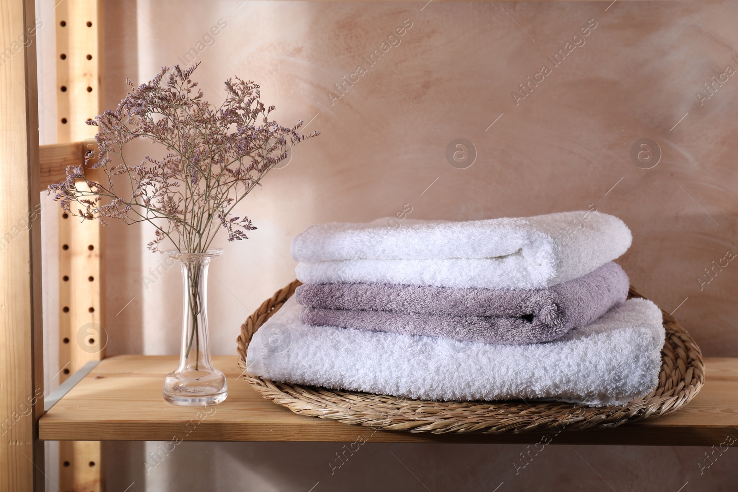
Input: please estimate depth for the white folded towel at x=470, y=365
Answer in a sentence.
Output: The distance between the lens and the white folded towel at x=470, y=365 is 61.9 centimetres.
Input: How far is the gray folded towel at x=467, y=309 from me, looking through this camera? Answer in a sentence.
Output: The gray folded towel at x=467, y=309 has a depth from the camera of 63.5 centimetres.
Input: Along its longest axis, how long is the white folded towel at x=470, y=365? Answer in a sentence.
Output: The estimated length of the white folded towel at x=470, y=365 is 32.7 centimetres.
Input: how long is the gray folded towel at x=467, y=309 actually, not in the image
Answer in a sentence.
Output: The longest side of the gray folded towel at x=467, y=309 is approximately 26.4 centimetres.
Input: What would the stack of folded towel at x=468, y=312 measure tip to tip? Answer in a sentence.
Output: Physically, the stack of folded towel at x=468, y=312 is about 32.1 centimetres in length.
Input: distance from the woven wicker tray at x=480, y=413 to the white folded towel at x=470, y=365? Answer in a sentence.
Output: The woven wicker tray at x=480, y=413 and the white folded towel at x=470, y=365 sit about 3.8 centimetres from each other.
